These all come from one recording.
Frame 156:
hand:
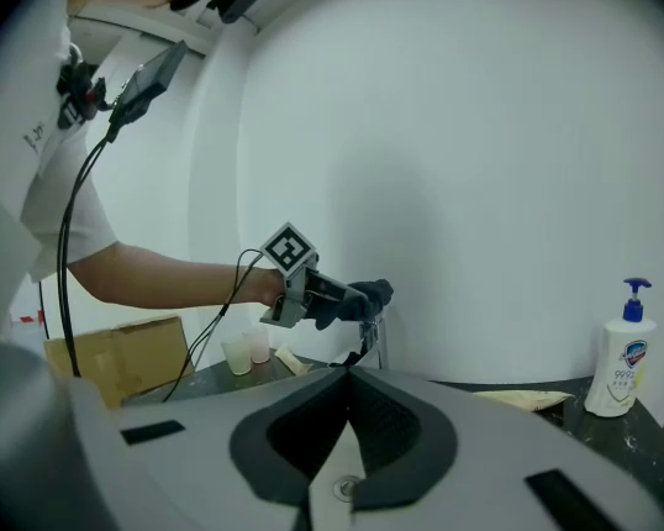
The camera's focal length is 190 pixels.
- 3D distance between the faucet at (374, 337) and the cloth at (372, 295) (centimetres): 8.2
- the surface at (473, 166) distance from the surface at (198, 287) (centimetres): 53.7
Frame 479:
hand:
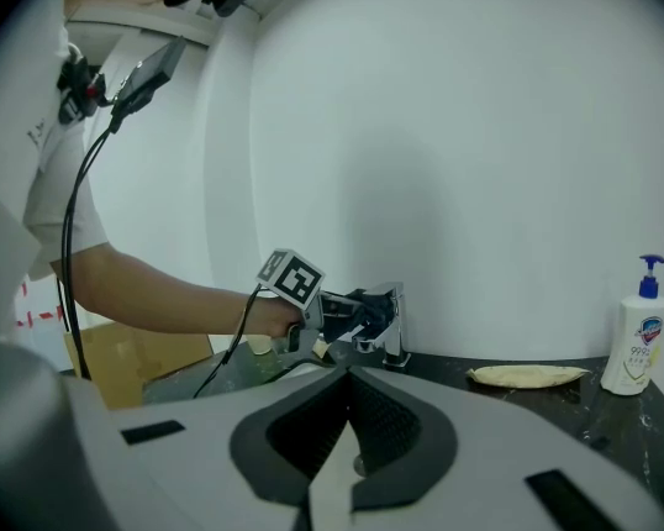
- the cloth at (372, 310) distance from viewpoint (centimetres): 32.4
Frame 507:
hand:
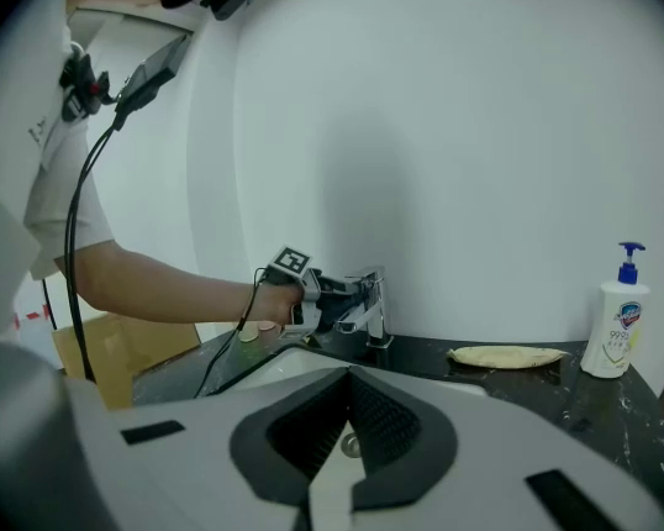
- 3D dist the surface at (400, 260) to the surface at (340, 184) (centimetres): 23.9
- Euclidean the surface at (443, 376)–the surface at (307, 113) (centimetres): 71.3
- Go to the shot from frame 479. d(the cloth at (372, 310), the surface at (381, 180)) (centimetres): 29.6
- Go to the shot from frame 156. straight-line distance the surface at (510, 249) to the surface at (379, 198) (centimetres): 28.8
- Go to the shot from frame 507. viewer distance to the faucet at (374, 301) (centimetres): 34.5
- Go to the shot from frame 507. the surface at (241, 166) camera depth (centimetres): 66.4
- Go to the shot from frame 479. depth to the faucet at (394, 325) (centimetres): 32.2
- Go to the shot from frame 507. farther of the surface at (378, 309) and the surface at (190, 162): surface at (190, 162)
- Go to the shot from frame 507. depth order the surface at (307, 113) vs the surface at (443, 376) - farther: surface at (307, 113)
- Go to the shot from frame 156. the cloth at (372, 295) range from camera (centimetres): 31.5
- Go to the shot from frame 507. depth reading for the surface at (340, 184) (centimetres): 45.3
